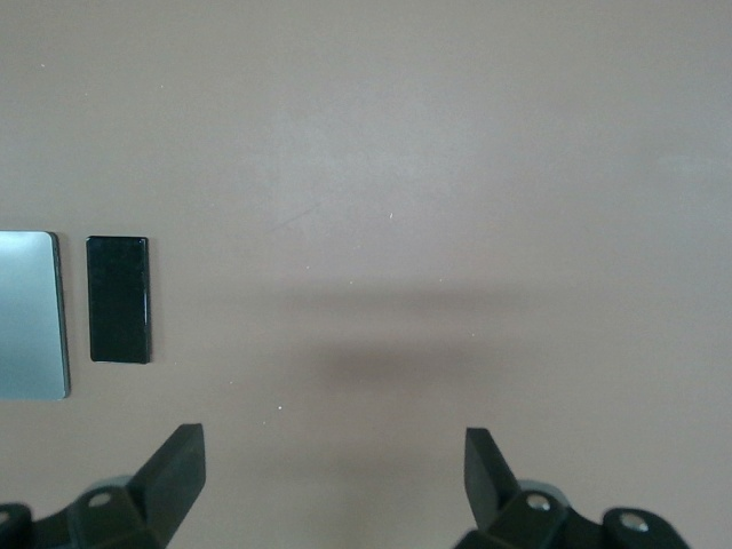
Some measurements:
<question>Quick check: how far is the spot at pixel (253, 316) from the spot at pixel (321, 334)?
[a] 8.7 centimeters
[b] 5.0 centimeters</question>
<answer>a</answer>
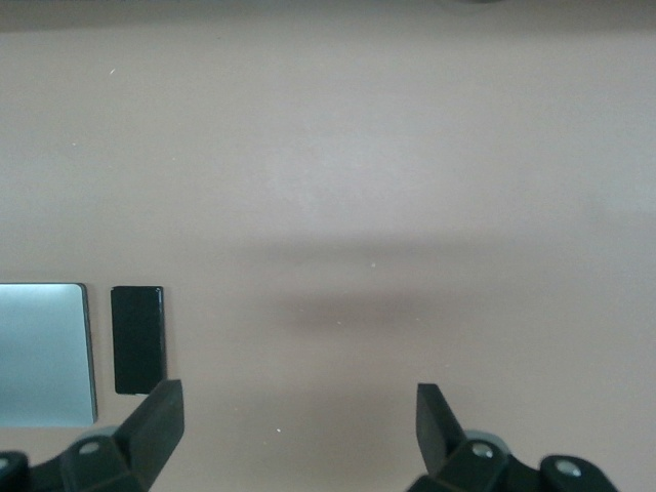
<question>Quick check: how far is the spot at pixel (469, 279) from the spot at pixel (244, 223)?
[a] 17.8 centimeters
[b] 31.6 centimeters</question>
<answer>b</answer>
